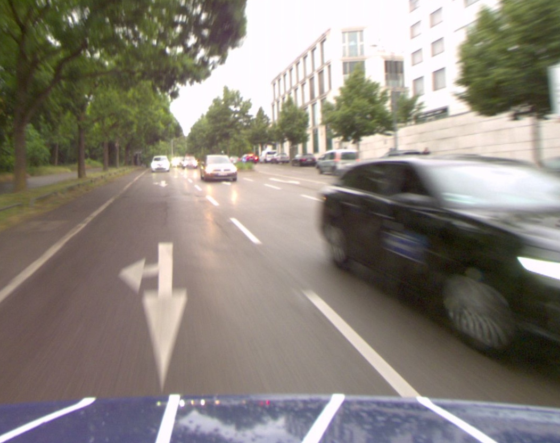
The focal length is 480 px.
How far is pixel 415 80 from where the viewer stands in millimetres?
54046

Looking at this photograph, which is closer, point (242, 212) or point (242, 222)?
point (242, 222)

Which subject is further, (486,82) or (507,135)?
(507,135)

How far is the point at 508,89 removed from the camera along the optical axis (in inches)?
852

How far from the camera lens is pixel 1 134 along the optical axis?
23.7 m

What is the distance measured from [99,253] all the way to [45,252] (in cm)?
90

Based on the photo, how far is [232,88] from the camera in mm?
46335

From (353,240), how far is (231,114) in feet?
137

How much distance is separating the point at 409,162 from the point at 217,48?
1995 centimetres

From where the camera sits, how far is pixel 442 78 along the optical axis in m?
50.1

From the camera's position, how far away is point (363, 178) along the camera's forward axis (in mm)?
6634

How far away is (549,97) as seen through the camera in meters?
22.8

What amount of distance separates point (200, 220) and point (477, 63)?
15919mm

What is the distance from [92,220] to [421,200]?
771cm

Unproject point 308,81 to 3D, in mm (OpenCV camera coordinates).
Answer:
(3712, -21192, 73750)

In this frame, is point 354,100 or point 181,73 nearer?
point 181,73

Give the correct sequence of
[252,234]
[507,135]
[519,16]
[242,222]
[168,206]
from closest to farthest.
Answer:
1. [252,234]
2. [242,222]
3. [168,206]
4. [519,16]
5. [507,135]

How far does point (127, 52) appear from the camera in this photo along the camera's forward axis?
1747 cm

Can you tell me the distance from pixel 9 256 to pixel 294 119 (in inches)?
2097

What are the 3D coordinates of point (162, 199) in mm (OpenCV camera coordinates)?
(-4225, -715, 16633)

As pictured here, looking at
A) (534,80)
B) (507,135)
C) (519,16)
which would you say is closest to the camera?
(519,16)

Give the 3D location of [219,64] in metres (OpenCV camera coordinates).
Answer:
(-2.29, -5.73, 17.23)

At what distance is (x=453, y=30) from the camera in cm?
4714
